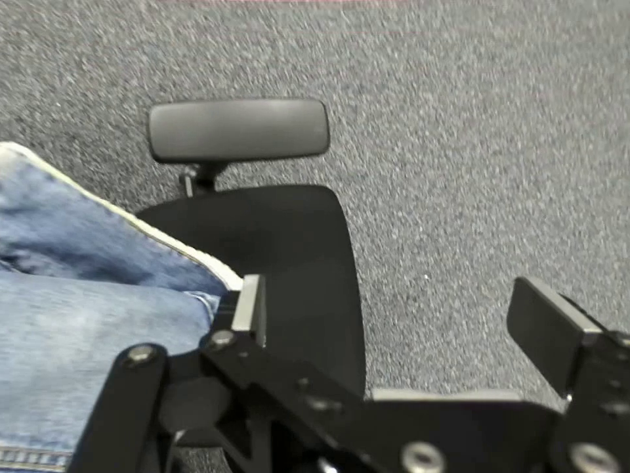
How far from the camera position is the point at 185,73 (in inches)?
49.88

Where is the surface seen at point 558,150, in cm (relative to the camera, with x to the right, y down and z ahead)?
(85.7, -30.5, 162.5)

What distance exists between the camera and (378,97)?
143.6 cm

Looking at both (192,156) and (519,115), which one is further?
(519,115)

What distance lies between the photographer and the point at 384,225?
1.420 m

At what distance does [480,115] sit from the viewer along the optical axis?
154.0 centimetres

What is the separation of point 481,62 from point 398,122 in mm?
385

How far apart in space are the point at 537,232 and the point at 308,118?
1227 millimetres

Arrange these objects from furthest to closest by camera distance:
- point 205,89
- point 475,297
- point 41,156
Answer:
point 475,297 → point 205,89 → point 41,156

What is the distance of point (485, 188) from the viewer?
5.019 ft

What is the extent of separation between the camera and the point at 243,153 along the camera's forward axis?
2.003 ft

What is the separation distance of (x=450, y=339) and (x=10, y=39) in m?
1.527

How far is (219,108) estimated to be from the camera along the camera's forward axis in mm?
601

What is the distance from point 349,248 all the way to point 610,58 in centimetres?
147.5

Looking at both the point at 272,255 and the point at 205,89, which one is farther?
the point at 205,89

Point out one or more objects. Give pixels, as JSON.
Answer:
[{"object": "jacket", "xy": [35, 322]}]

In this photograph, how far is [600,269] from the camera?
1.646 metres

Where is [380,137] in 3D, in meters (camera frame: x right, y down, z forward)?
(0.207, -0.313, 1.431)
